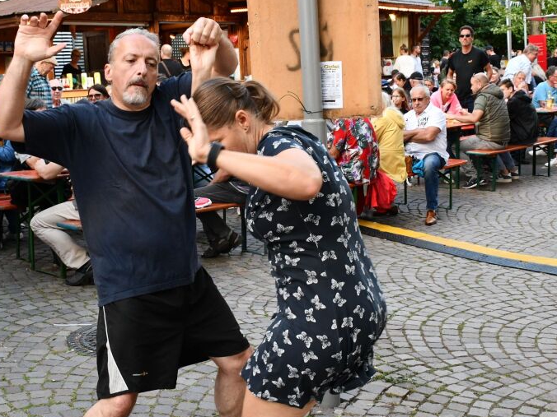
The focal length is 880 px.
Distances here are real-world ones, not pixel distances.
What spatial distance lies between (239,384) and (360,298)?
1019 millimetres

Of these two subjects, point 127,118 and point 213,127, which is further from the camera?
point 127,118

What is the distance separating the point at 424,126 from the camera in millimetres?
10291

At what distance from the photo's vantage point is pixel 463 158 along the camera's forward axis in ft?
41.3

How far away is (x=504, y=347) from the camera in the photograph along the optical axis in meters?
5.57

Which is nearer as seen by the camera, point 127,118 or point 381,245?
point 127,118

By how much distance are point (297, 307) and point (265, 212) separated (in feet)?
1.06

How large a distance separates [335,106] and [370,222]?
4.45 metres

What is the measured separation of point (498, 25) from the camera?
3979 centimetres

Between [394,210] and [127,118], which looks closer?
[127,118]

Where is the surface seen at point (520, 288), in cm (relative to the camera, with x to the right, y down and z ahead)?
(188, 62, 696)

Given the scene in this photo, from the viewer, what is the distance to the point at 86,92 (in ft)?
58.5

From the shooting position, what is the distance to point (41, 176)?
7360 mm

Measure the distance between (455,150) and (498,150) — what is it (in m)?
0.61

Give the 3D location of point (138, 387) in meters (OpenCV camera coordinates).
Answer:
(-0.54, 0.69, 3.32)

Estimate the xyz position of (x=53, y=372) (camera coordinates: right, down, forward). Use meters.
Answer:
(-1.34, 0.99, 5.18)

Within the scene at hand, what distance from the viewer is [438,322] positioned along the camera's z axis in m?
6.12

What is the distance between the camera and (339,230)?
2.86m

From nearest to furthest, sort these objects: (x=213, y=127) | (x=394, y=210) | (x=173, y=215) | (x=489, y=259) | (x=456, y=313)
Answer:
(x=213, y=127), (x=173, y=215), (x=456, y=313), (x=489, y=259), (x=394, y=210)

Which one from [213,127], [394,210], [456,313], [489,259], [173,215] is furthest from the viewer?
[394,210]

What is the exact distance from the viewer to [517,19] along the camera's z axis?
3904cm

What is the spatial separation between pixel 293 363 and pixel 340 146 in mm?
6354

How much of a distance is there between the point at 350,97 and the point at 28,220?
4551 mm
